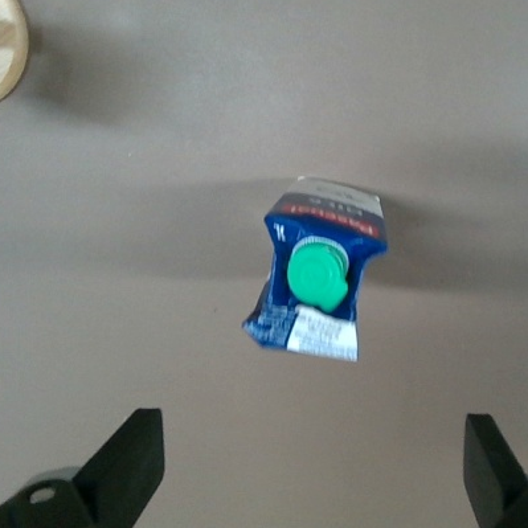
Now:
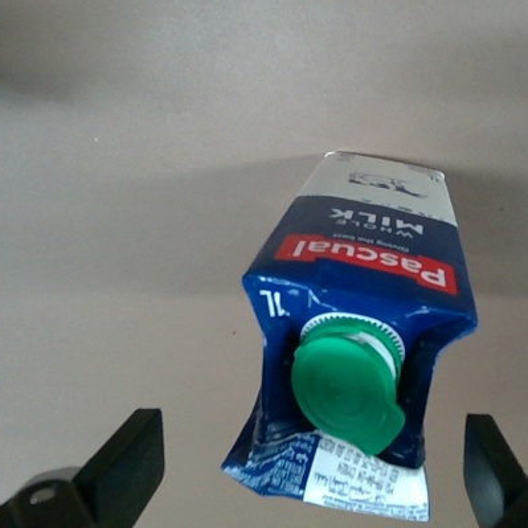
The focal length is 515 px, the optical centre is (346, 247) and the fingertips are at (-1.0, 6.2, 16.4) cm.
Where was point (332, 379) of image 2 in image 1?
[310, 270]
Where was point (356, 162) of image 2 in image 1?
[320, 183]
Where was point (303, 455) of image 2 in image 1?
[289, 320]
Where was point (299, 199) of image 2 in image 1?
[288, 193]
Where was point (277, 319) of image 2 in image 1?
[280, 243]
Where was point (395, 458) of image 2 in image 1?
[340, 316]
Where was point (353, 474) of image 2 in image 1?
[317, 331]
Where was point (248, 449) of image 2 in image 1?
[257, 317]
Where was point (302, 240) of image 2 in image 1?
[294, 205]
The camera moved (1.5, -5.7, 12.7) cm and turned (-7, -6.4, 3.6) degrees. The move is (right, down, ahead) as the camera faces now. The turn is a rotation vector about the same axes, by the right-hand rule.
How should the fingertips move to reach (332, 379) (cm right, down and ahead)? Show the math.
Same point in image 1: (310, 270)
Lens distortion: small
Without the rotation = (310, 270) rotated by (7, 6.4, -3.6) degrees = (367, 207)
Disparity in y = 207 - 379 = -172 px
Pixels from centre = 207 - 247 = -40 px
Depth = (focal length * move down - pixels from centre * move ahead) / disparity = (515 * (-5.7) - (-40) * 12.7) / (-172) = (-2935.5 - (-508)) / (-172) = -2427.5 / (-172) = 14.1 cm
Right of the camera = (x - centre x) * depth / focal length = (332 - 346) * 14.1 / 515 = -0.4 cm
Down from the camera = (y - centre y) * depth / focal length = (379 - 247) * 14.1 / 515 = 3.6 cm
From the fingertips = (right, down, depth) - fingertips = (-0.4, 3.6, 14.1) - (-1.0, 6.2, 16.4) = (0.6, -2.6, -2.3) cm
Is that point where the fingertips would close? no
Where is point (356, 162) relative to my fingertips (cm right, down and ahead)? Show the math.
Same point in image 1: (320, 183)
Lens distortion: small
Without the rotation = (320, 183) rotated by (7, 6.4, -3.6) degrees = (372, 118)
Disparity in y = 118 - 162 = -44 px
Pixels from centre = 118 - 247 = -129 px
Depth = (focal length * move down - pixels from centre * move ahead) / disparity = (515 * (-5.7) - (-129) * 12.7) / (-44) = (-2935.5 - (-1638.3)) / (-44) = -1297.2 / (-44) = 29.5 cm
Right of the camera = (x - centre x) * depth / focal length = (356 - 346) * 29.5 / 515 = 0.6 cm
Down from the camera = (y - centre y) * depth / focal length = (162 - 247) * 29.5 / 515 = -4.9 cm
From the fingertips = (right, down, depth) - fingertips = (0.6, -4.9, 29.5) - (-1.0, 6.2, 16.4) = (1.6, -11.1, 13.1) cm
Is that point where the fingertips would close? no
